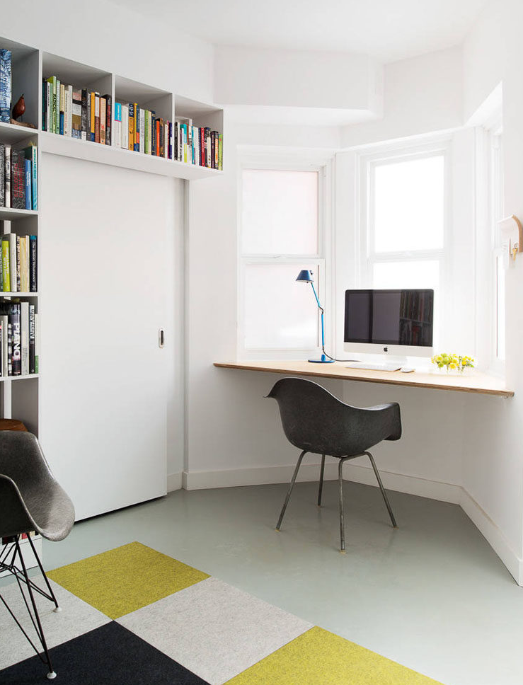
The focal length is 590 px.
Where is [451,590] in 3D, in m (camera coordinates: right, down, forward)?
(0.82, 1.08, 2.57)

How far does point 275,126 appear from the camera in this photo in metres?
4.08

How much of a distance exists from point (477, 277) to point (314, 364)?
3.80ft

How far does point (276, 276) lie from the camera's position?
4.24 m

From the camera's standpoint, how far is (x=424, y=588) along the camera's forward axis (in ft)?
8.48

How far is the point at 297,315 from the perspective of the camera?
4.26 meters

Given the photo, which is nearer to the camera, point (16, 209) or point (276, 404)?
point (16, 209)

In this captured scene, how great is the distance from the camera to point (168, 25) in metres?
3.45

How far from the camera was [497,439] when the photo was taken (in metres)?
3.04

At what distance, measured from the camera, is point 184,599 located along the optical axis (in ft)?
8.13

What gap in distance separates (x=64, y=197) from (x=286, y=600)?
233 cm

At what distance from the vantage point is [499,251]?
3.44 meters

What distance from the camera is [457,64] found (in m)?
3.64

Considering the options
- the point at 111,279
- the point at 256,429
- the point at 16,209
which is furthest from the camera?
the point at 256,429

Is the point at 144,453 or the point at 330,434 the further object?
the point at 144,453

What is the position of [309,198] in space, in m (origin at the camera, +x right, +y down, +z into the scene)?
(0.35, -1.04, 4.26)

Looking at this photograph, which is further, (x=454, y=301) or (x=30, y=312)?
(x=454, y=301)

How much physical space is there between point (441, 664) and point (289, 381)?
57.5 inches

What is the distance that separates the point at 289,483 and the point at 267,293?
1.35 meters

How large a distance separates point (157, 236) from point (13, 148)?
3.29 feet

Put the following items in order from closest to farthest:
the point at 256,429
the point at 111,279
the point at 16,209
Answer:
the point at 16,209
the point at 111,279
the point at 256,429

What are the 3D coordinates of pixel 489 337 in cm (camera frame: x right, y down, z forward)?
(138, -3, 356)

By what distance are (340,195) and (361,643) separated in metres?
2.94
